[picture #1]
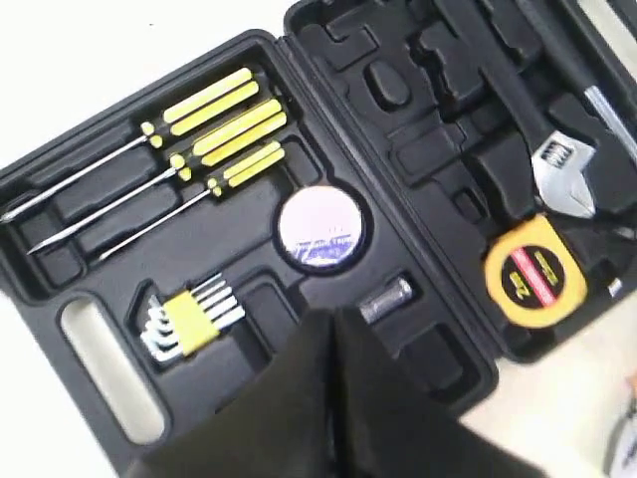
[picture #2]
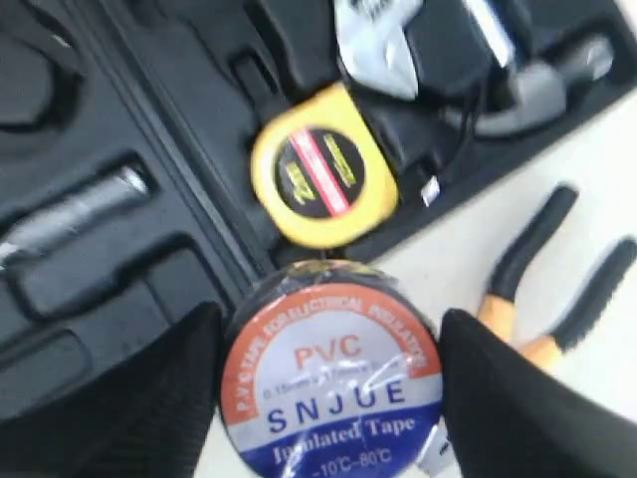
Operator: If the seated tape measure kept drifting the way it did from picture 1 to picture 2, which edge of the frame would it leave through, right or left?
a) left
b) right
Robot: a
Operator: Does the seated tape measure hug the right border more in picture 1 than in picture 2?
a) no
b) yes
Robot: b
